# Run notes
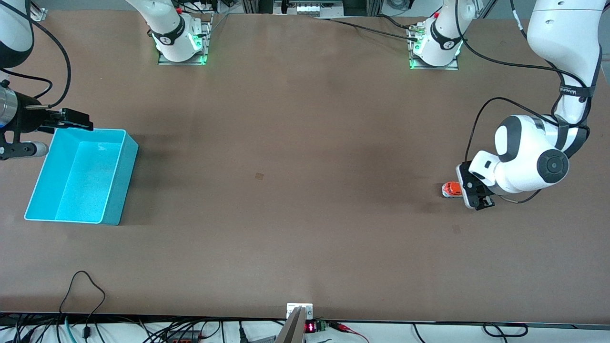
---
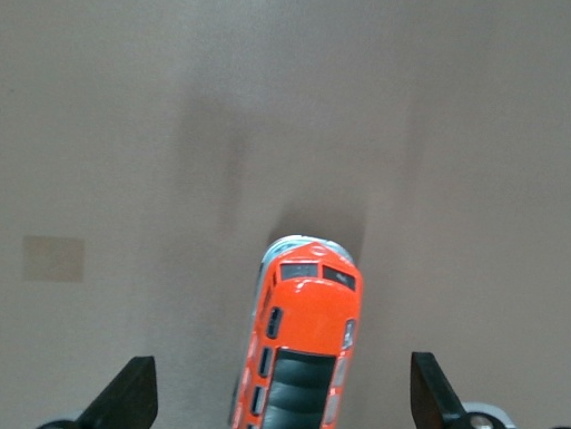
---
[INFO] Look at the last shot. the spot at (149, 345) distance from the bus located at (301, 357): 0.093m
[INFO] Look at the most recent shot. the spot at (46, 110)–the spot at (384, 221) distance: 0.184m
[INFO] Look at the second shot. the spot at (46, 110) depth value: 0.219m
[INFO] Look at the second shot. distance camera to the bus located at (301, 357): 0.188m
